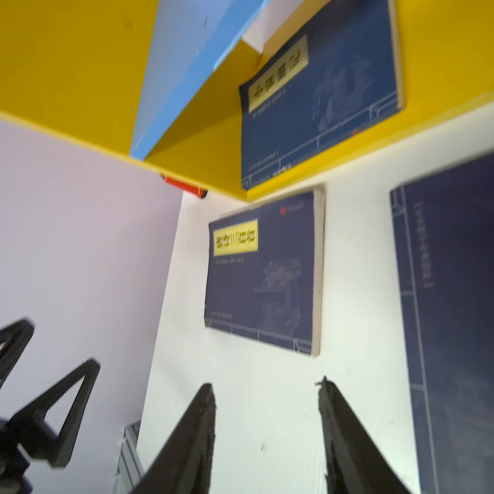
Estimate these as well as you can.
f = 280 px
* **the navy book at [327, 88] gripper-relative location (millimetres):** right by 52, up by 92 and forward by 201
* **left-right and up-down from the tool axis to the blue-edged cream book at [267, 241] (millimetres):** right by 1 and down by 38
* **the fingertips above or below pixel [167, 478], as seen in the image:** above
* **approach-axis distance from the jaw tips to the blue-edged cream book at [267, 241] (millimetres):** 191
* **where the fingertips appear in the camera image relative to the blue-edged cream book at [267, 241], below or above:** below
